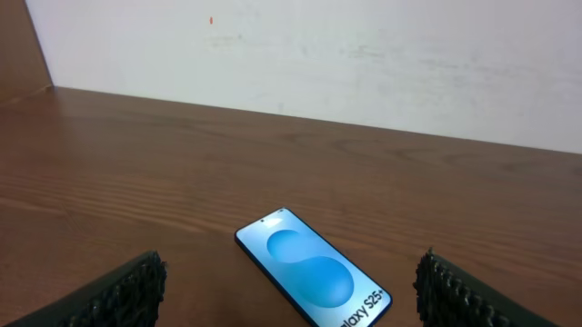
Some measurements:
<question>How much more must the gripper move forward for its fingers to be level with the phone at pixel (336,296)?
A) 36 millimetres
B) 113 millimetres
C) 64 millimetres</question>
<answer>B</answer>
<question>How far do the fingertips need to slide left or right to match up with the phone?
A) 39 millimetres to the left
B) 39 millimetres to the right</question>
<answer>B</answer>
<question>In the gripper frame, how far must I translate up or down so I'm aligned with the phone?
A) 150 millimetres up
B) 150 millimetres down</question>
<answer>B</answer>
